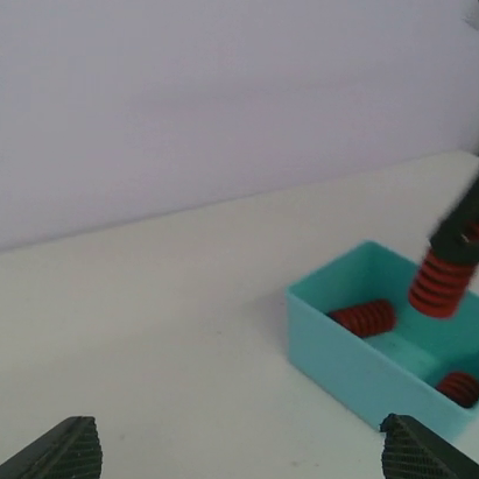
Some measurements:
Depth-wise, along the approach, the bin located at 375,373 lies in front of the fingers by 16cm.
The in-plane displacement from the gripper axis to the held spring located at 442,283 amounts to 11cm to the right and 3cm down.
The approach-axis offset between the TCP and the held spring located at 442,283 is 15cm.
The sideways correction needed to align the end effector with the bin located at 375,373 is 9cm to the right.
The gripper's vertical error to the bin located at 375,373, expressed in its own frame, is 10cm down.
